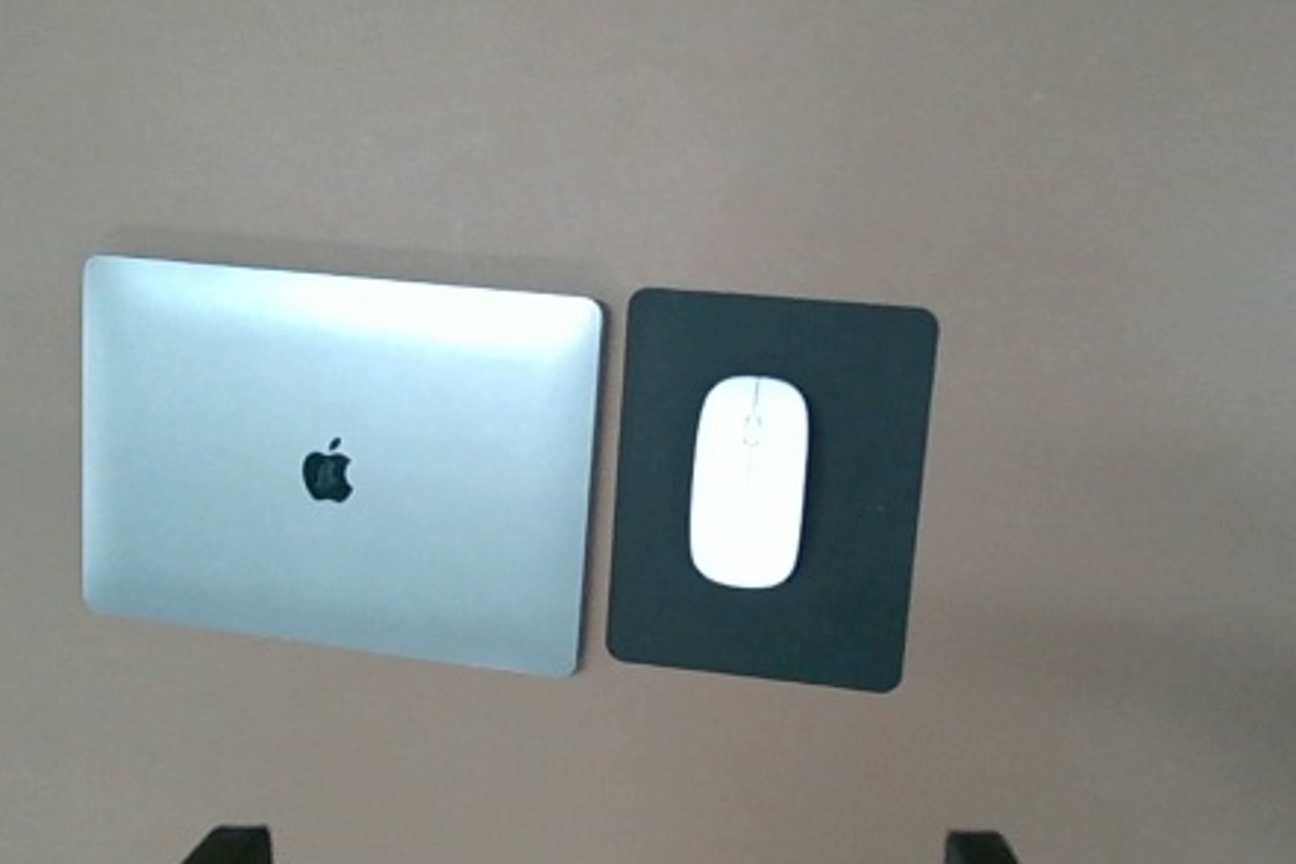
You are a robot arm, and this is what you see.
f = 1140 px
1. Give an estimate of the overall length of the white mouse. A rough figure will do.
112 mm
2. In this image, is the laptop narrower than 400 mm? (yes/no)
Yes
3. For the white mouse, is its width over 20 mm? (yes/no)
Yes
